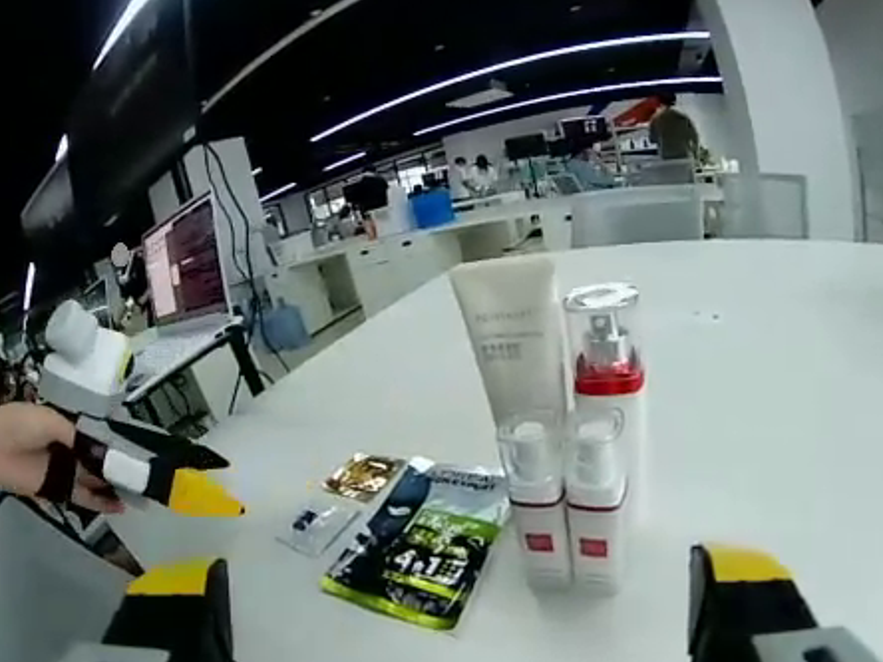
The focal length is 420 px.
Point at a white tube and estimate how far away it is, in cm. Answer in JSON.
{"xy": [508, 295], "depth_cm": 21.2}
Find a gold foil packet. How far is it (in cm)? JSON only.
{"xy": [366, 474], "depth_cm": 39.4}
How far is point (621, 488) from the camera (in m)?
0.179
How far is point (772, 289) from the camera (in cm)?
54.5
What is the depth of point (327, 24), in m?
2.368
